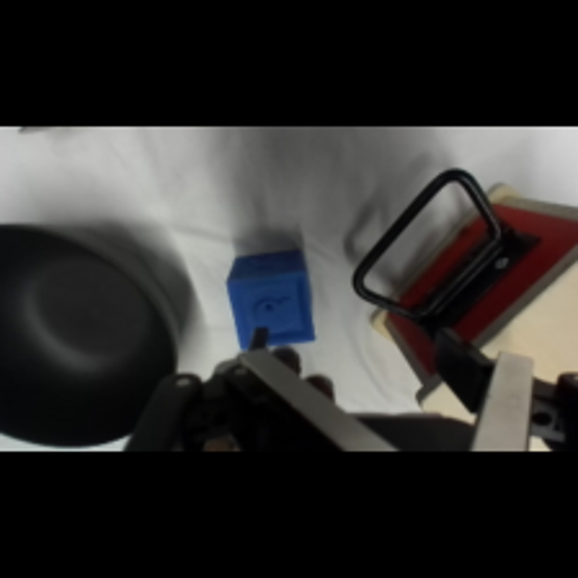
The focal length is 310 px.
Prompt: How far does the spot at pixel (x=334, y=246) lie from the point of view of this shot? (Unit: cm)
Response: Approximately 25.0cm

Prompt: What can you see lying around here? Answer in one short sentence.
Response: There is a black bowl-like container, a blue cube and a wooden box with a red front and a black handle on a white surface.

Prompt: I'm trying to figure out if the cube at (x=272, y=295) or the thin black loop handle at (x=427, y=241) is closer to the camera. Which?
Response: The cube

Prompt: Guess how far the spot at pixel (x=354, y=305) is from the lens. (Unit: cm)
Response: Approximately 27.0cm

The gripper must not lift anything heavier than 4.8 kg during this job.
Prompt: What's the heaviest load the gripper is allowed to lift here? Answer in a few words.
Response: 4.8 kg

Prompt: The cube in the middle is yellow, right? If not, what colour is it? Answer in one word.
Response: Blue

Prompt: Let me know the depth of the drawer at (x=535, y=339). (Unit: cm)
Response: Approximately 17.0cm

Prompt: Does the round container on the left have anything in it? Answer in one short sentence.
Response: No, it looks empty.

